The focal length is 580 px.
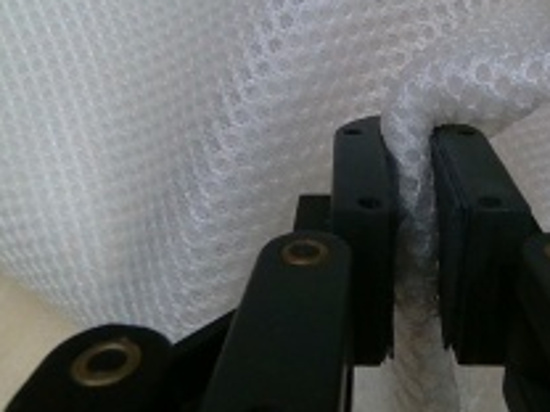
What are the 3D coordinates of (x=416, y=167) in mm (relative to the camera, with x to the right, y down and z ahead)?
(25, -7, 99)

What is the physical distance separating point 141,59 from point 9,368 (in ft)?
0.302

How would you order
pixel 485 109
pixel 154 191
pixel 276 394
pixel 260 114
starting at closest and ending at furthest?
pixel 276 394 < pixel 485 109 < pixel 260 114 < pixel 154 191

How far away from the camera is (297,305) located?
6.7cm

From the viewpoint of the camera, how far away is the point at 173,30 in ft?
0.472

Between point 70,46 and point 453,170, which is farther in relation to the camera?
point 70,46

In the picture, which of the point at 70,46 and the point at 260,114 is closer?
the point at 260,114

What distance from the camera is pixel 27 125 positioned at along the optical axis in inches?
6.37

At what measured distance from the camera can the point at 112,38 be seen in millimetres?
155

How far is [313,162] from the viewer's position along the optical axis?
0.418 ft

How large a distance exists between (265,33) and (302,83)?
0.013 metres

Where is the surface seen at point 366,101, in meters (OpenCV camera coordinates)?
(0.020, -0.023, 0.123)

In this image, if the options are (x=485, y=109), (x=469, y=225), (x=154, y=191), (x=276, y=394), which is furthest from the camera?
(x=154, y=191)

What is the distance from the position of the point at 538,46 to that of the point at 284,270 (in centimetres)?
6.2

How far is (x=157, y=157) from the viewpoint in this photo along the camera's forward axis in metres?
0.151

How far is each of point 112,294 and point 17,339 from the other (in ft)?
0.125

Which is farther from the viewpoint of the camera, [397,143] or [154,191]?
[154,191]

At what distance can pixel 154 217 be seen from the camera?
0.143m

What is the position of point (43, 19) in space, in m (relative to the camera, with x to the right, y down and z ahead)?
(-0.060, -0.050, 0.160)

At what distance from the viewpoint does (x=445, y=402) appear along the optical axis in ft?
0.320

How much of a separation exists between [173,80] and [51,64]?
0.118ft

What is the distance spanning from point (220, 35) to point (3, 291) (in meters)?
0.098

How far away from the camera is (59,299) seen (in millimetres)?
166
